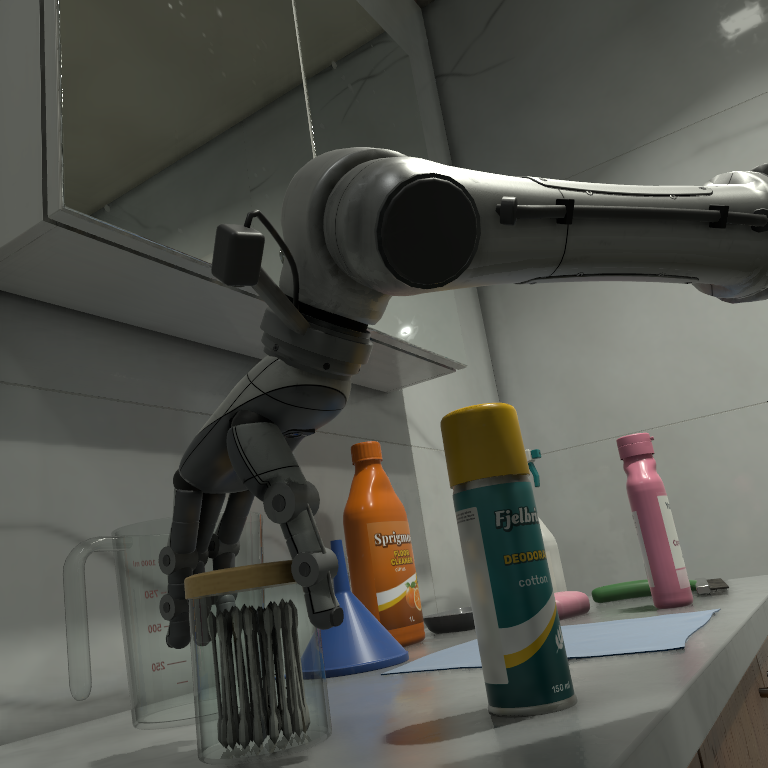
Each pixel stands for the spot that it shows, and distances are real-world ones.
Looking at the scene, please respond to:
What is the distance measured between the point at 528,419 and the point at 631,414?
0.731 feet

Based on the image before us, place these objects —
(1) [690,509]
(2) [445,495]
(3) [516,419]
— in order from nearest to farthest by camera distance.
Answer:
1. (3) [516,419]
2. (2) [445,495]
3. (1) [690,509]

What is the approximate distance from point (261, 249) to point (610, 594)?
2.913 ft

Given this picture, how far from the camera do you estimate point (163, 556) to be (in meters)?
0.424

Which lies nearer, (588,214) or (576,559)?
(588,214)

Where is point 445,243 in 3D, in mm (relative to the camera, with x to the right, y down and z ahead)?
(27, -62, 308)

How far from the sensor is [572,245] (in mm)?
343

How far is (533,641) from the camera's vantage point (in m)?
0.365

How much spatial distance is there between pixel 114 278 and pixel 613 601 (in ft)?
2.697

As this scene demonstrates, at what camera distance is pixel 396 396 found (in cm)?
120.6

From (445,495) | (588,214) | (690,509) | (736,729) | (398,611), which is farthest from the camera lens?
(690,509)

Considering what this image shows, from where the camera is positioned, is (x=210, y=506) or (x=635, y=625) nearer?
(x=210, y=506)

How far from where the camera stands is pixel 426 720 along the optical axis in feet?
1.262

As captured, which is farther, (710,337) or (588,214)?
(710,337)

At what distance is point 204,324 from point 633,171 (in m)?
1.113

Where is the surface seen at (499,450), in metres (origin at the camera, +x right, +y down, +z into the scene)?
(0.065, 0.037, 0.393)

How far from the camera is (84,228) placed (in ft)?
1.839

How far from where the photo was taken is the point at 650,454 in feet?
2.814

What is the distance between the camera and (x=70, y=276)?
24.86 inches

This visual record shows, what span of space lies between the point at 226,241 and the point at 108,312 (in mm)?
452

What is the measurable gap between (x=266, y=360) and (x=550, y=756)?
238mm

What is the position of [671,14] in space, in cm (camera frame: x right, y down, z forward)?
(62.5, -80.4, 152.2)

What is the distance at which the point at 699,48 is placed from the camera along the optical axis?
1.478 m
